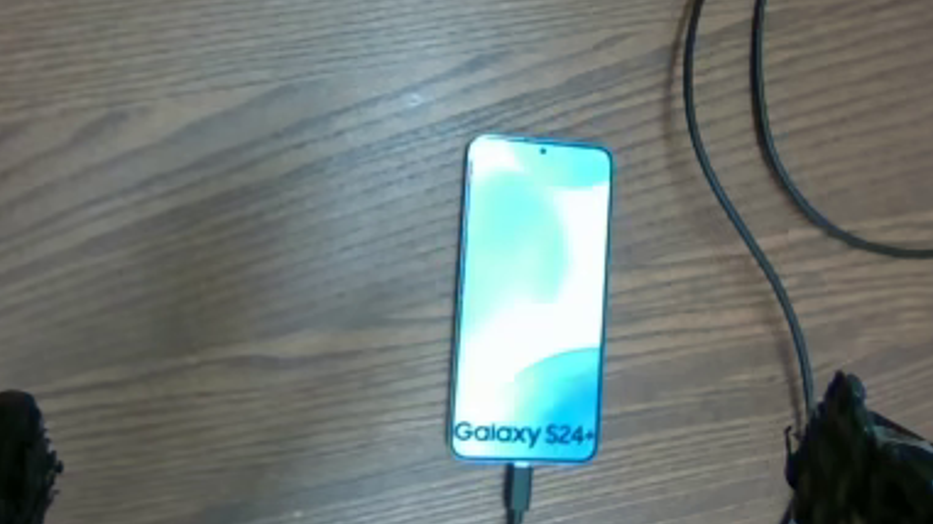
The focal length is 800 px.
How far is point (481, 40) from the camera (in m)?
0.41
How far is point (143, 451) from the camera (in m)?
0.37
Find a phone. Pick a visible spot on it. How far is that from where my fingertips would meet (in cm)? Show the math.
Where the fingertips would meet: at (430, 439), depth ≈ 9.5 cm
Phone: at (537, 182), depth ≈ 39.9 cm
Forward = object depth − fingertip depth = 39.9 − 9.5 = 30.4 cm
Right of the fingertips ≈ 5.1 cm
Down from the fingertips ≈ -2.2 cm
Distance = √(forward² + right² + down²) = √(30.4² + 5.1² + (-2.2)²) = 30.9 cm
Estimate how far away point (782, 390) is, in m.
0.42
